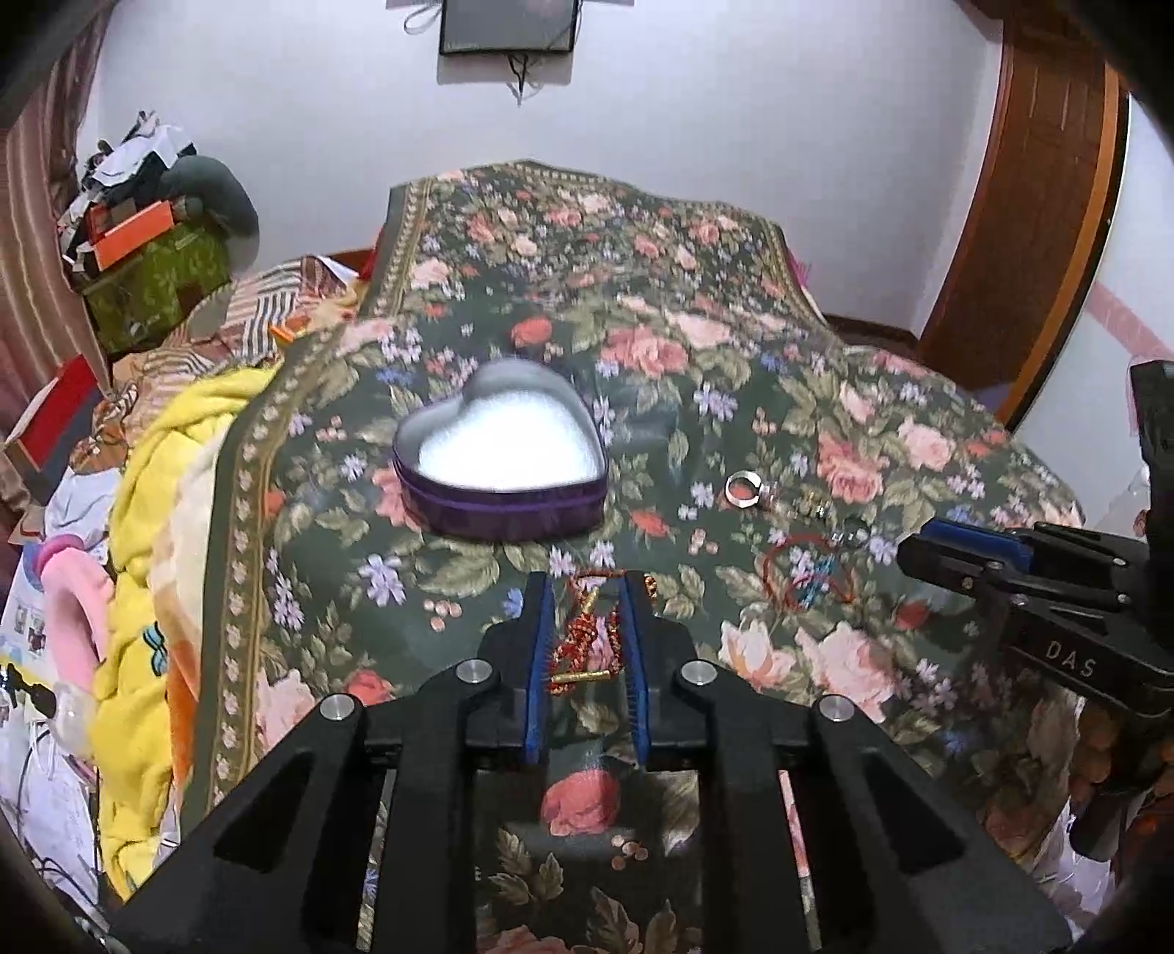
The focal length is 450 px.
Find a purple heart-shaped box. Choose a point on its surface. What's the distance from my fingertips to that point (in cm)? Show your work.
Where the fingertips would meet: at (588, 590), depth ≈ 13.1 cm
Purple heart-shaped box: at (572, 508), depth ≈ 19.4 cm
Ahead = object depth - fingertip depth = 19.4 - 13.1 = 6.3 cm
Right of the fingertips ≈ -0.7 cm
Down from the fingertips ≈ -2.0 cm
Total distance = √(ahead² + right² + down²) = √(6.3² + (-0.7)² + (-2.0)²) = 6.6 cm
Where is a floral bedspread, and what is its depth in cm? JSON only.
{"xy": [674, 312], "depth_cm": 34.6}
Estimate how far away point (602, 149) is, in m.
1.191
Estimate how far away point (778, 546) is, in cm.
21.6
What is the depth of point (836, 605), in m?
0.195
